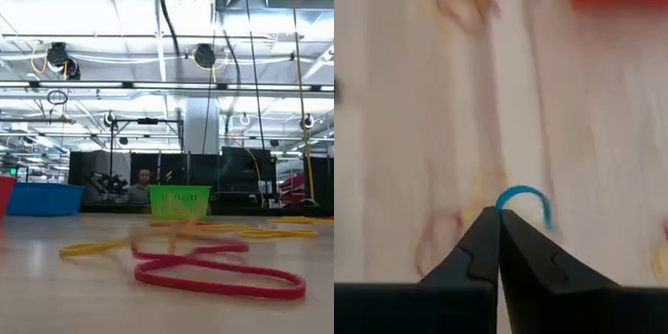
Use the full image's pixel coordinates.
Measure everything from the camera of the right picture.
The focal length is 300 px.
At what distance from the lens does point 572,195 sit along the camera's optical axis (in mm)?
302

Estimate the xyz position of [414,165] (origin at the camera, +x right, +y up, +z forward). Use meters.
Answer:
(-0.086, 0.001, 0.291)

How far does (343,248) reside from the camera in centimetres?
26.9

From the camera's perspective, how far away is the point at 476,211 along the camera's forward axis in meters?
0.29

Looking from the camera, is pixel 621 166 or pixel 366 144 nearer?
pixel 366 144

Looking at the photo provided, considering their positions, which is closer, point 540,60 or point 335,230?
point 335,230

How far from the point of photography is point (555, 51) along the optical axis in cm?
33.0

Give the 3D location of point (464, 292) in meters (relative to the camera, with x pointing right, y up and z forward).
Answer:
(-0.004, -0.014, 0.034)

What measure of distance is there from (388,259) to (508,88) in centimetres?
20.8

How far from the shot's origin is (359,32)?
31.2cm

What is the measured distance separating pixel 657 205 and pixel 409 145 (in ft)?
0.83

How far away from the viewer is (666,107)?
0.33 meters

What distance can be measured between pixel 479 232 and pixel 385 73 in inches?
10.88

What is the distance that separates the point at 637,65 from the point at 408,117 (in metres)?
0.25

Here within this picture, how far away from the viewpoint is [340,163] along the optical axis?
0.28 metres

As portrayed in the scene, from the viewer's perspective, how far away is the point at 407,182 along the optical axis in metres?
0.29

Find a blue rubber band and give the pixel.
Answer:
(525, 196)

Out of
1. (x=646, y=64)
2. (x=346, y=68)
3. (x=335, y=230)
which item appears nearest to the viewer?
(x=335, y=230)
